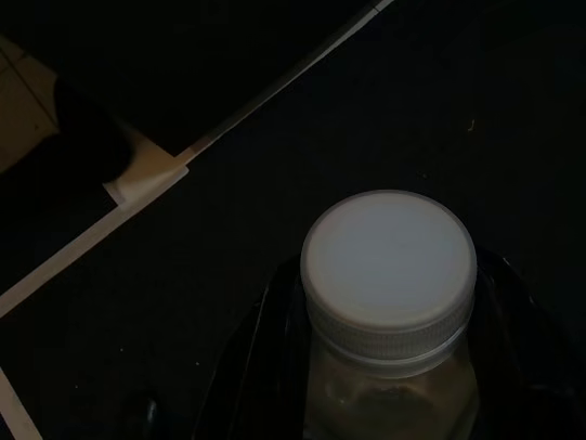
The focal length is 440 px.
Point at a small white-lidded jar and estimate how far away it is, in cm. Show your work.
Position in the image: (388, 260)
Edges: (309, 316), (469, 314)
Apparent size = √((469 - 309)² + (316 - 314)²) = 160 px
Physical size ≈ 3.0 cm
Depth = focal length × physical size / apparent size = 440 × 3.0 / 160 = 8.2 cm
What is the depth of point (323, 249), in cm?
8.5
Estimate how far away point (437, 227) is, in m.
0.089
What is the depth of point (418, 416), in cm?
8.8
